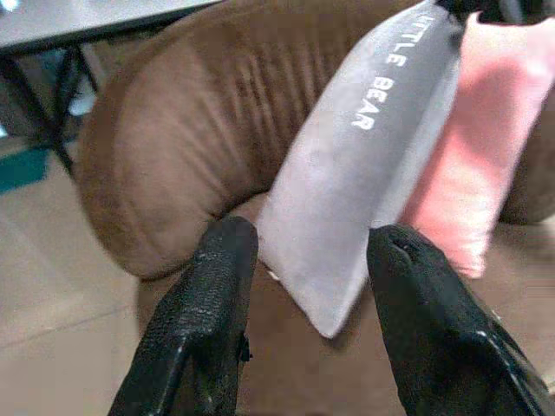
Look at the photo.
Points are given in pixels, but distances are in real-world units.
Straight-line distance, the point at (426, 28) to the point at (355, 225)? about 24 cm
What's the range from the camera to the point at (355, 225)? about 43 cm
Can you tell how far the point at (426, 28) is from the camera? about 41 cm
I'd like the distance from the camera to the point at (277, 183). about 53 cm
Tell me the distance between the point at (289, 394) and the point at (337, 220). about 25 cm
